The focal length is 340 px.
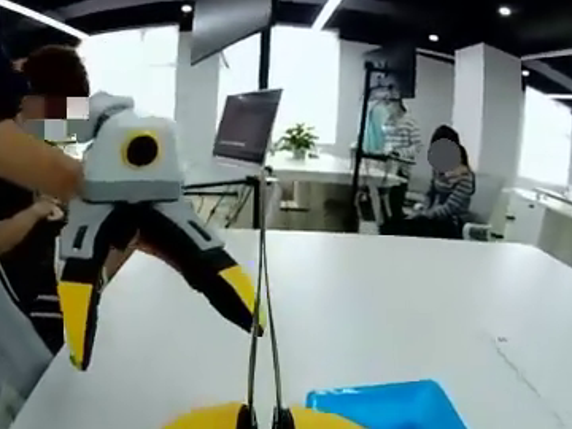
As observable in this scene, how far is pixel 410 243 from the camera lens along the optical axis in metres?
0.818

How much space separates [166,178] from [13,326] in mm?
246

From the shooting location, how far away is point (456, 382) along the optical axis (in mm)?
315

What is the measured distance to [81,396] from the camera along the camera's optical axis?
0.807 ft

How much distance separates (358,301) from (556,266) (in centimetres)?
72.8

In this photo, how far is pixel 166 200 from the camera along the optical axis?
0.248 meters

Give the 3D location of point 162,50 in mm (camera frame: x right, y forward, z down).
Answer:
(-1683, 4129, -2379)

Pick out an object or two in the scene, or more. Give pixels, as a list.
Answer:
- tweezers [264, 345]

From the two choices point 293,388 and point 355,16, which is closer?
point 293,388

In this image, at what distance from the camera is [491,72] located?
3.410 meters

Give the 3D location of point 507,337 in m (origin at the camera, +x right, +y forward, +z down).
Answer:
(0.338, 0.400, 0.172)

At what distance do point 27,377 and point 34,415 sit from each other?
2.66 inches

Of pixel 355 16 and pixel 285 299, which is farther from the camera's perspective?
pixel 355 16

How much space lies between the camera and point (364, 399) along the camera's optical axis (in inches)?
9.42

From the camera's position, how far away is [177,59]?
4.189 metres

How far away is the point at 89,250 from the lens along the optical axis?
0.181 metres

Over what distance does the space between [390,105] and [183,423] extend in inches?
80.70

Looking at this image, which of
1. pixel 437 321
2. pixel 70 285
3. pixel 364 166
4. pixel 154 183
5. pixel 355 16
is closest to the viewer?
pixel 70 285
